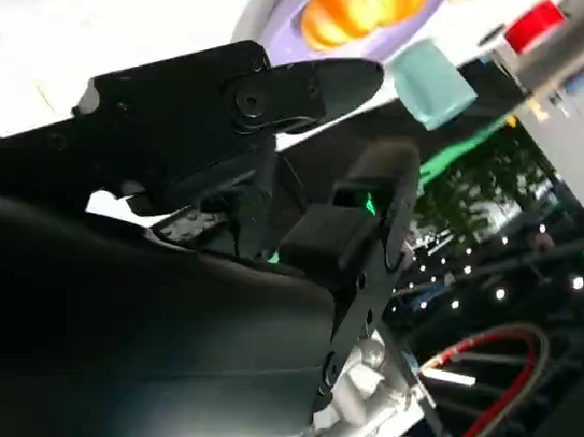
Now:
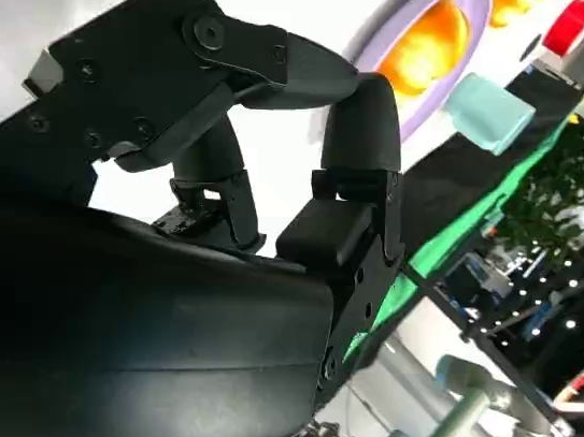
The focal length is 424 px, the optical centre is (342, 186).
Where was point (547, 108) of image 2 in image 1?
[490, 102]
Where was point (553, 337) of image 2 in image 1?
[436, 313]
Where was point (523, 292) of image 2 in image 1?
[423, 268]
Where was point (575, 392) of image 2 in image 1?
[441, 362]
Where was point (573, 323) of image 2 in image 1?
[457, 304]
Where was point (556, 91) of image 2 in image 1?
[503, 89]
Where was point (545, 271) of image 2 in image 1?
[447, 253]
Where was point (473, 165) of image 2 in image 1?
[407, 137]
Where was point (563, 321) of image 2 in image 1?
[448, 301]
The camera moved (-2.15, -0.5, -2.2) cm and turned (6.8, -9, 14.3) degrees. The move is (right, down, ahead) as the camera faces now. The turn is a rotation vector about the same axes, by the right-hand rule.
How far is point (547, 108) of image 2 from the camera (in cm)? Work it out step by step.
Same point in image 1: (490, 102)
Lens distortion: small
With the camera's turn undone = (490, 102) rotated by (-6.8, 9, -14.3) degrees = (544, 105)
Parallax in x = 544 - 547 = -3 px, too small to triangulate
Depth by eye ≈ 109.5 cm
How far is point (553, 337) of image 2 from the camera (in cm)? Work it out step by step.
Same point in image 1: (436, 313)
Lens distortion: small
With the camera's turn undone = (436, 313) rotated by (-6.8, 9, -14.3) degrees = (553, 339)
Parallax in y = 339 - 337 = 2 px, too small to triangulate
Depth by eye ≈ 501.7 cm
